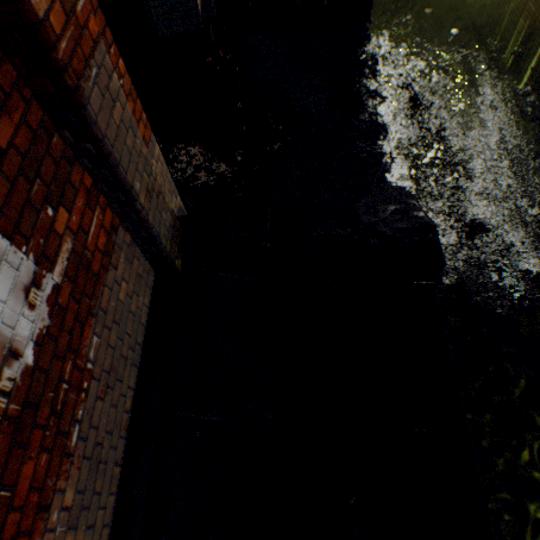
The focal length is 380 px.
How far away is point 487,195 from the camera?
10391mm

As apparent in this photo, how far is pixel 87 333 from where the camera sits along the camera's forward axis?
6.45 ft

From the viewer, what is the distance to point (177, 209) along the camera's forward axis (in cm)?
338

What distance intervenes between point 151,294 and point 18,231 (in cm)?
145

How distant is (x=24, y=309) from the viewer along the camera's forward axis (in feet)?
4.93

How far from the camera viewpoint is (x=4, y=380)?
4.47ft

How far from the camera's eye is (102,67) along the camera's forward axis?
1.93 m

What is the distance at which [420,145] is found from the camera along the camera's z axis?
1160 centimetres

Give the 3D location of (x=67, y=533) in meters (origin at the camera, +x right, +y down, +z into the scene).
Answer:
(-0.98, 1.27, 1.67)

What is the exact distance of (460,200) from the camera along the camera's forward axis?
10396 mm

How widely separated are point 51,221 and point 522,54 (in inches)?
507

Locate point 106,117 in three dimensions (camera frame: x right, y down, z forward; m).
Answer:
(-0.86, -0.79, 1.94)

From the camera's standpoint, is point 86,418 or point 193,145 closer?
point 86,418

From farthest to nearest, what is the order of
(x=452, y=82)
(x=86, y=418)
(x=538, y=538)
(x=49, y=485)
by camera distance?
1. (x=452, y=82)
2. (x=538, y=538)
3. (x=86, y=418)
4. (x=49, y=485)

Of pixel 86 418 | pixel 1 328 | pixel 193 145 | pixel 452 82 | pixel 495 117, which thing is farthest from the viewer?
pixel 452 82

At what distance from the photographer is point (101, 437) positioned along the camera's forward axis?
2.04m

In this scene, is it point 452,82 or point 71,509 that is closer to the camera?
point 71,509

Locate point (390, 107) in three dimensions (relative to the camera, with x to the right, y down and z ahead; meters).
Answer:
(3.62, -4.96, 12.53)

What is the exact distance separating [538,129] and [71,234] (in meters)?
12.3

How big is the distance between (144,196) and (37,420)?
4.74 feet

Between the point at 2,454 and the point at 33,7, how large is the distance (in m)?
1.69

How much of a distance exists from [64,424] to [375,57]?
575 centimetres

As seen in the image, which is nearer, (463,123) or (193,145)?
(193,145)
